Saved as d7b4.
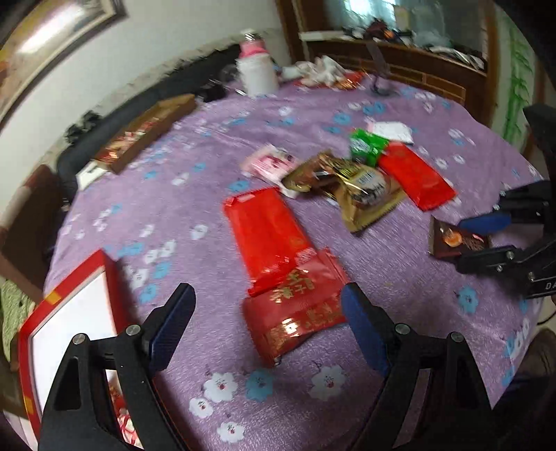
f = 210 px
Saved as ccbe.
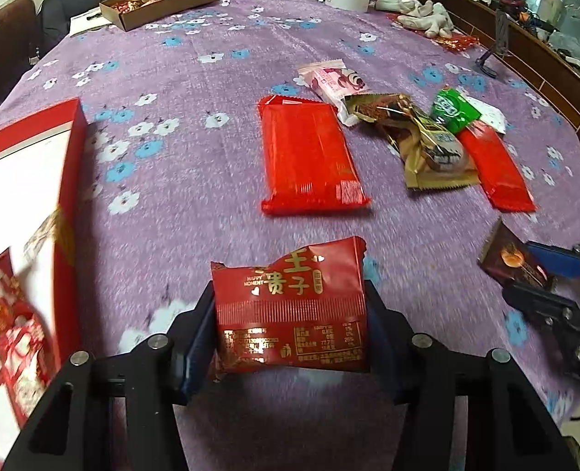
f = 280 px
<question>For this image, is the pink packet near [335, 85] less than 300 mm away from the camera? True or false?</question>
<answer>true</answer>
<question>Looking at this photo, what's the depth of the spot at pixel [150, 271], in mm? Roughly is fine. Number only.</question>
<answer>134</answer>
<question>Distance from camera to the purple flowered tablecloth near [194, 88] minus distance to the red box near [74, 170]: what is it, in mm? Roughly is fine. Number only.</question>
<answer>73</answer>
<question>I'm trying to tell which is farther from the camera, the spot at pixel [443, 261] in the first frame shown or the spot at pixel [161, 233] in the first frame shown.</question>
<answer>spot at pixel [161, 233] in the first frame shown</answer>
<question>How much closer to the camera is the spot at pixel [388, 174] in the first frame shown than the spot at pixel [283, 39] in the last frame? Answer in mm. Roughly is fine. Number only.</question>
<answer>89</answer>
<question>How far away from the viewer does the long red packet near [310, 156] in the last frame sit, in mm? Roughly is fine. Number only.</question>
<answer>164</answer>
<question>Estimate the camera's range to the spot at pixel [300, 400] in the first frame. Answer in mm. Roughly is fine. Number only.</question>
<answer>100</answer>
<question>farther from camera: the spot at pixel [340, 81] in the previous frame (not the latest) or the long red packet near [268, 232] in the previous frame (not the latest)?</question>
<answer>spot at pixel [340, 81] in the previous frame (not the latest)</answer>
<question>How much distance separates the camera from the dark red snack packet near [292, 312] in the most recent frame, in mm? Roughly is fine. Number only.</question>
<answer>97</answer>
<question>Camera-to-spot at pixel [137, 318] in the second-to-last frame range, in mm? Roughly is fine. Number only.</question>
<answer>163</answer>
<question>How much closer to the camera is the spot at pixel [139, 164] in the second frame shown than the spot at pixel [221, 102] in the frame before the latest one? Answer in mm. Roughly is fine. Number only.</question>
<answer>314</answer>
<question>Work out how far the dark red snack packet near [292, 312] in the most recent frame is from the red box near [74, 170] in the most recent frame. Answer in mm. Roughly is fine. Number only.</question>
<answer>172</answer>
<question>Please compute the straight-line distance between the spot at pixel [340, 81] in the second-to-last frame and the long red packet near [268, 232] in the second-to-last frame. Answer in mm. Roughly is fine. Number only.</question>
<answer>464</answer>
